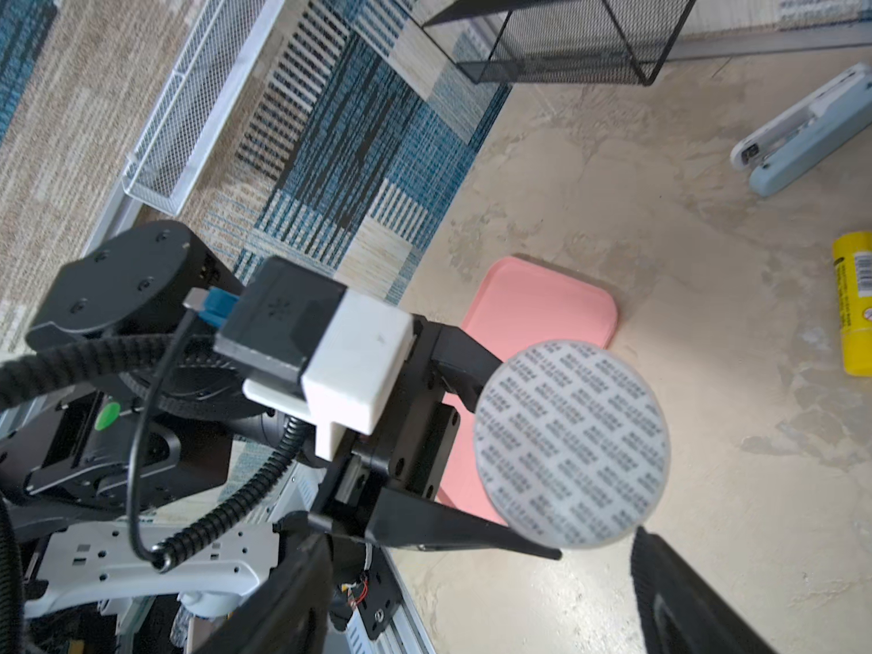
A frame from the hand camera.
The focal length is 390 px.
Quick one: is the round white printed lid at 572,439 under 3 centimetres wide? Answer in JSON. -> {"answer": false}
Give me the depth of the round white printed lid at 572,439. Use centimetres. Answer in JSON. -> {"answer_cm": 10.7}
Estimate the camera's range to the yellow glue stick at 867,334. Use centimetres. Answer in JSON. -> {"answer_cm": 26.8}
